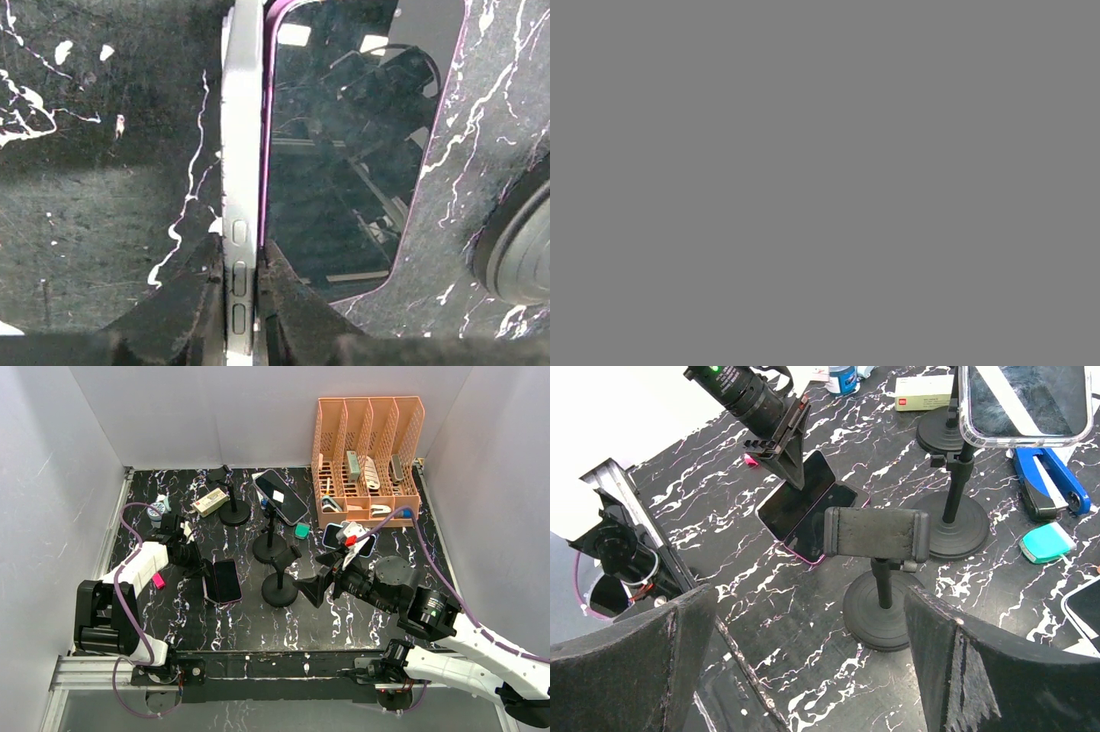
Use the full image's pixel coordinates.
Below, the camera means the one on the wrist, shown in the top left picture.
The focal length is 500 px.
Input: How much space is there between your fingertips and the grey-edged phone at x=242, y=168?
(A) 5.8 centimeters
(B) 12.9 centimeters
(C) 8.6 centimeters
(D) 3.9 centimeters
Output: (A) 5.8 centimeters
